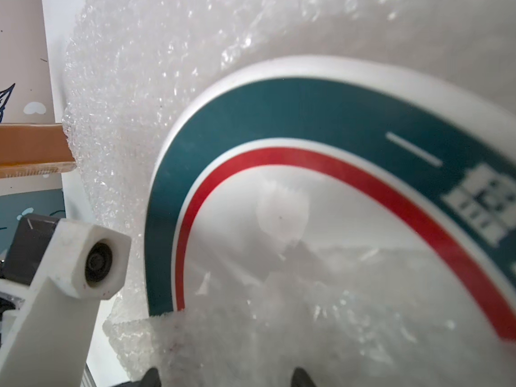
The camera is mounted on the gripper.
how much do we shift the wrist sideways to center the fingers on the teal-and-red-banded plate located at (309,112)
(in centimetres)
2.2 centimetres to the right
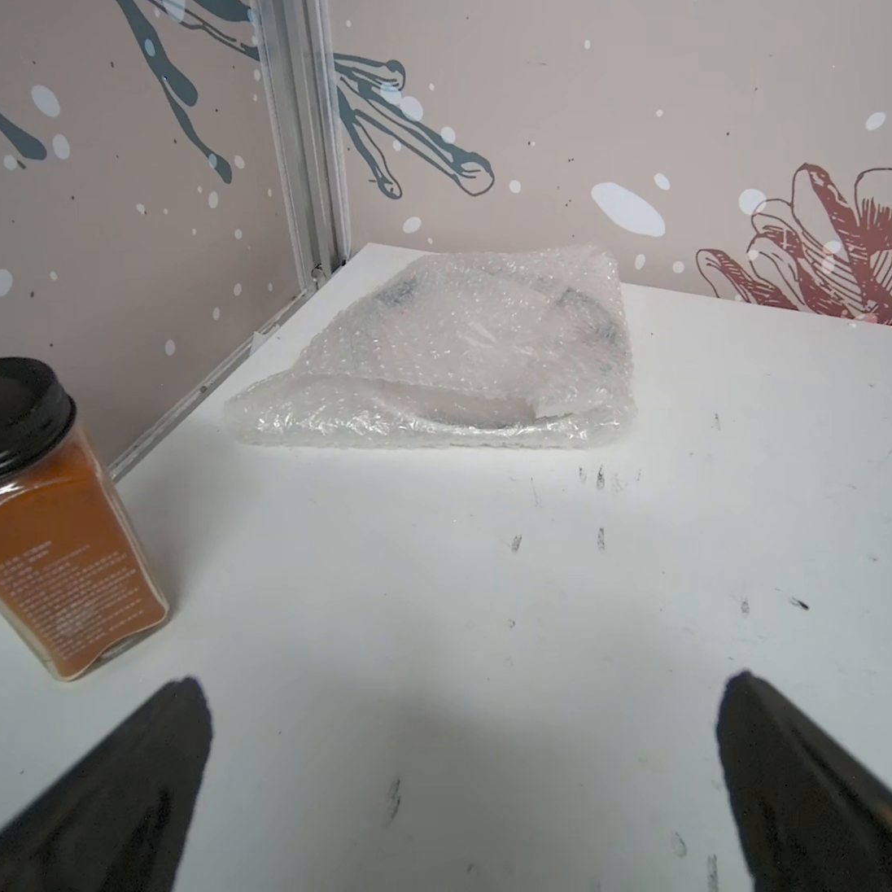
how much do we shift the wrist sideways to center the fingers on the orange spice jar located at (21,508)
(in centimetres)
13.1 centimetres to the left
